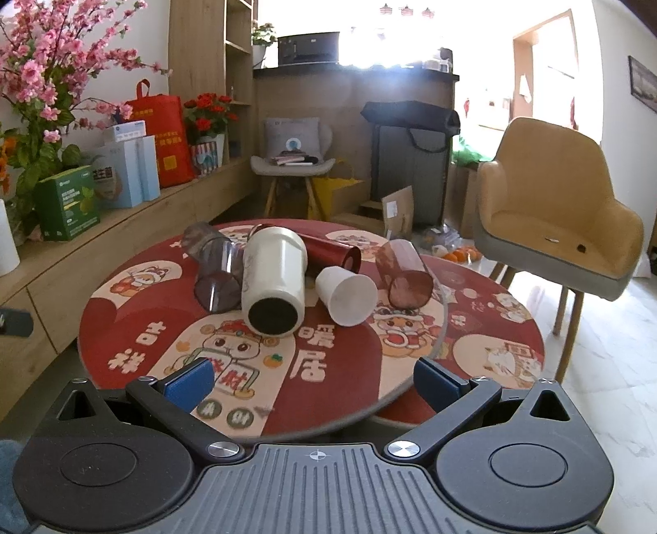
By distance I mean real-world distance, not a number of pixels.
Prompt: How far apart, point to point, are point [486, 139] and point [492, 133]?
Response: 0.13 meters.

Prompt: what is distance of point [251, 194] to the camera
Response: 1.90 meters.

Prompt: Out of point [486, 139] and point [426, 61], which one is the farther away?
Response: Point [486, 139].

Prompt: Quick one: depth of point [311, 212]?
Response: 1.85 meters.

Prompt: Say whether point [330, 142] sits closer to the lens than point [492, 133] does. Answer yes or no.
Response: Yes.

